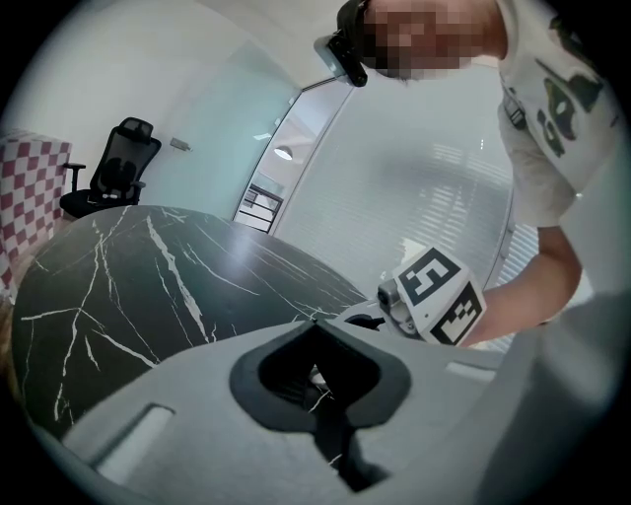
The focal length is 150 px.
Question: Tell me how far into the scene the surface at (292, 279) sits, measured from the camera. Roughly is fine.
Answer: 39 cm

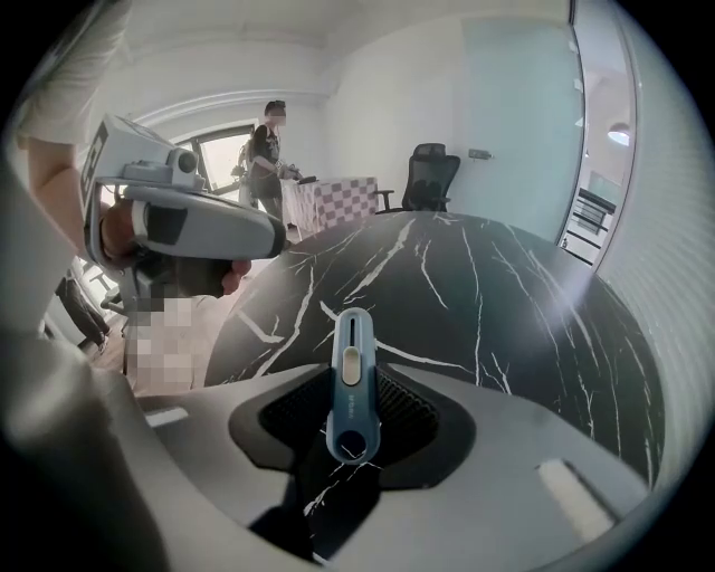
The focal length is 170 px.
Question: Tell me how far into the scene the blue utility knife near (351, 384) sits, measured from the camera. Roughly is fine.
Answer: 9 cm

